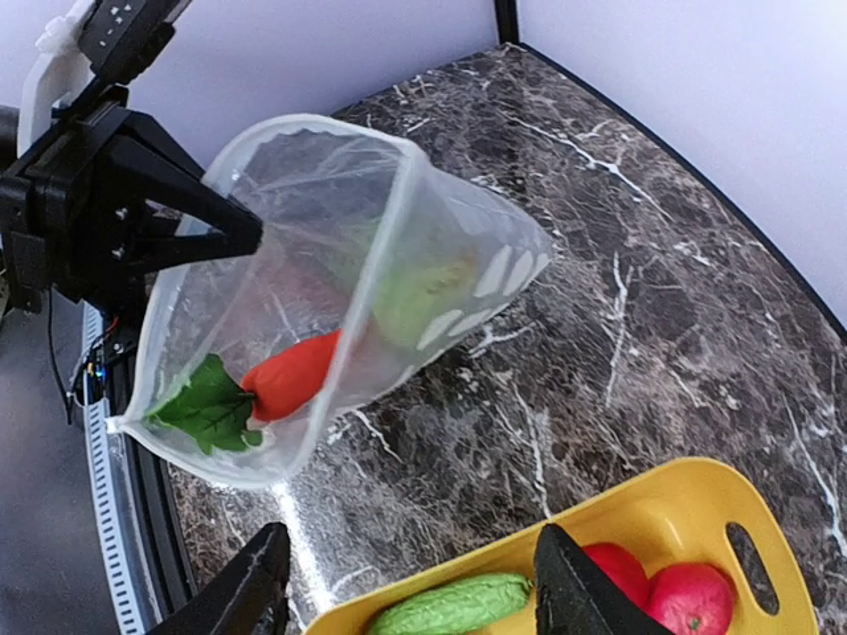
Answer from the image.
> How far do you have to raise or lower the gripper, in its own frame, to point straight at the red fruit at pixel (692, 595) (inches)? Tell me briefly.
The red fruit at pixel (692, 595) is 7.0 inches down.
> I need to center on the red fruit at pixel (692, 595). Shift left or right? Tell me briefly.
Easy: right.
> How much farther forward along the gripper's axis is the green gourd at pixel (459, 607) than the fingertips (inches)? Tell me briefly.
3.9 inches more.
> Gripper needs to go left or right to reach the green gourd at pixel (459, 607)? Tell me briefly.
Right.
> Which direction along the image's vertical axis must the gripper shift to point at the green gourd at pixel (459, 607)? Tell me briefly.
Direction: down.
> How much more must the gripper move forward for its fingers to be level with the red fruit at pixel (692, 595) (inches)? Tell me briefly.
2.4 inches more.
